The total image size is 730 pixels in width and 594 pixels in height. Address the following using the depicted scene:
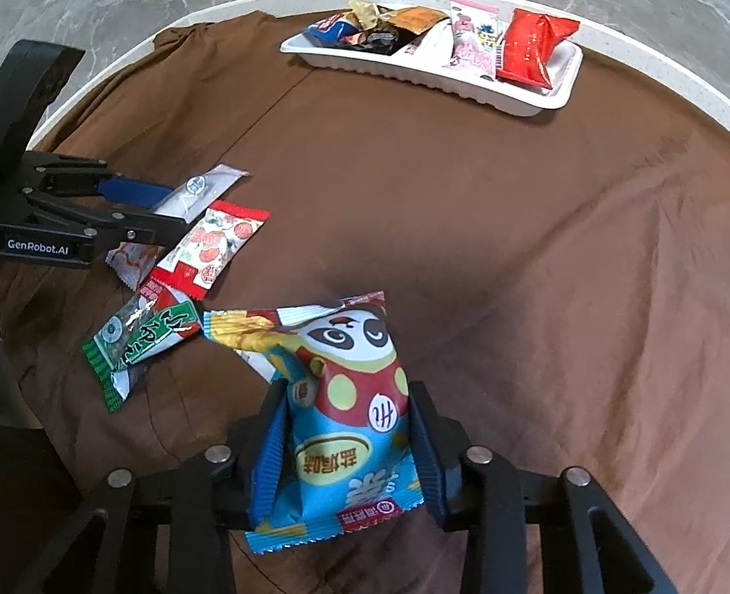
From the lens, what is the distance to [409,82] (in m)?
0.259

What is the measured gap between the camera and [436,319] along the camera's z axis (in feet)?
0.523

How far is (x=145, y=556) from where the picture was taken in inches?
1.86

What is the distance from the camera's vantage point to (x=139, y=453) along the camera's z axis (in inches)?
5.33

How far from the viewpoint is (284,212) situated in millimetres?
203

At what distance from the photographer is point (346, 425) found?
3.61 inches

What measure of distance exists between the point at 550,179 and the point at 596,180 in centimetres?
3.9

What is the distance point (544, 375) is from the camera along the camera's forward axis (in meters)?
0.139

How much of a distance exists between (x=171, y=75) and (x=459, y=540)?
590 mm

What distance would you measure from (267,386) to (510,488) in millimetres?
119

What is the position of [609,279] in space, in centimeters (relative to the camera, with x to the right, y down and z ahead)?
(13.6, -1.0, 15.4)

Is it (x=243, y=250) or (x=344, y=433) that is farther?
(x=243, y=250)

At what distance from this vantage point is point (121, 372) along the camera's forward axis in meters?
0.140

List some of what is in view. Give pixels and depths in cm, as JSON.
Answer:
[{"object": "white tray", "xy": [529, 104], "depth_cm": 19.3}, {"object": "brown cloth", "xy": [513, 250], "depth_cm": 17.1}, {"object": "green packet", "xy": [139, 346], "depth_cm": 14.4}, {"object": "blue panda chip bag", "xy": [345, 407], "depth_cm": 9.3}]

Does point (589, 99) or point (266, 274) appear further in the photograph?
point (589, 99)

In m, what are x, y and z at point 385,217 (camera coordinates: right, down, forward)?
(0.012, -0.045, 0.191)

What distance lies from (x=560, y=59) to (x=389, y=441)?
1.302 feet
